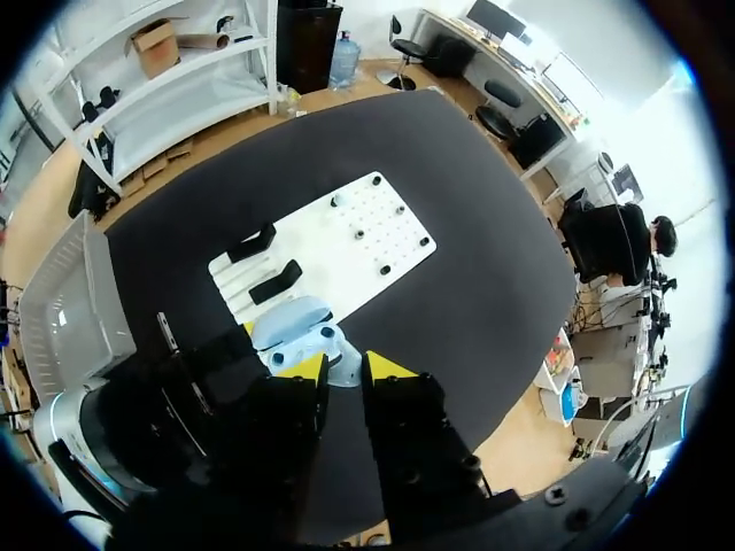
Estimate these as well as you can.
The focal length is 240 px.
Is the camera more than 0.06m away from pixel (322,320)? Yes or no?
Yes
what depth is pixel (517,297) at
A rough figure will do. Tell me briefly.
Approximately 0.38m.
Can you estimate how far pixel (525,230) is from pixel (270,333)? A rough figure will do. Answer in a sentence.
That's roughly 0.53m.
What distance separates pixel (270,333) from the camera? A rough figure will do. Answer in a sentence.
Pixel (270,333) sits about 0.13m away.
